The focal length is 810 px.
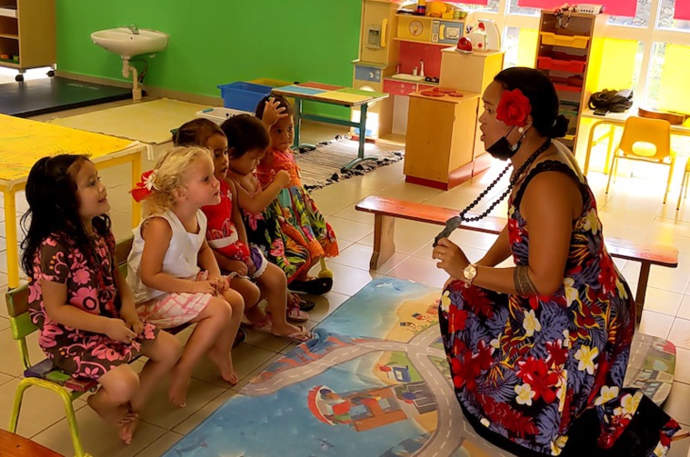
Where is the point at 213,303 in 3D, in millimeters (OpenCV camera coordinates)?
(-449, 257, 2742)

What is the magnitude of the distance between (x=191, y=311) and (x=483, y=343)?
0.98m

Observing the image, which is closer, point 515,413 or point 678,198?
point 515,413

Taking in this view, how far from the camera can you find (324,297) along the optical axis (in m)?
3.76

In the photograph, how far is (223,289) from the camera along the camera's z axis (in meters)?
2.87

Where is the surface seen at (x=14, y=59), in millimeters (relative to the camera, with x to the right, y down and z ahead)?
(-3455, -1765, 8406)

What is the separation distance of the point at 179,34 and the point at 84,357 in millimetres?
6058

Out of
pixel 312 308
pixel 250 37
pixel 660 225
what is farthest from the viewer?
pixel 250 37

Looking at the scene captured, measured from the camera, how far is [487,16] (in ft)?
21.7

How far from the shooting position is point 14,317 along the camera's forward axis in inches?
94.1

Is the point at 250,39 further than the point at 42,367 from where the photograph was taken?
Yes

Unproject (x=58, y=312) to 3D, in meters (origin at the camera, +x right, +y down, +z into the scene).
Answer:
(-0.83, 0.25, 2.35)

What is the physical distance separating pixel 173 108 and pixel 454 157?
3.18 m

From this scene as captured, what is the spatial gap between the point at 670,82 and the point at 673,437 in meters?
4.23

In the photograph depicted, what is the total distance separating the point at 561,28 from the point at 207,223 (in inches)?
156

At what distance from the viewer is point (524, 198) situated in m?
2.41

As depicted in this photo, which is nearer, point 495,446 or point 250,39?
point 495,446

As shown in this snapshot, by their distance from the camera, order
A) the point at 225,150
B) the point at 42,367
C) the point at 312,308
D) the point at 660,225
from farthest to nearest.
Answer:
1. the point at 660,225
2. the point at 312,308
3. the point at 225,150
4. the point at 42,367

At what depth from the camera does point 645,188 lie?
5.96 metres

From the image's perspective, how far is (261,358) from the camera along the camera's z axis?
3.15m

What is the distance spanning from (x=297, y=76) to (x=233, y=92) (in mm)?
906

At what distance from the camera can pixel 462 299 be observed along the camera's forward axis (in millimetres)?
2646

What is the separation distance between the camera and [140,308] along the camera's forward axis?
2.75m
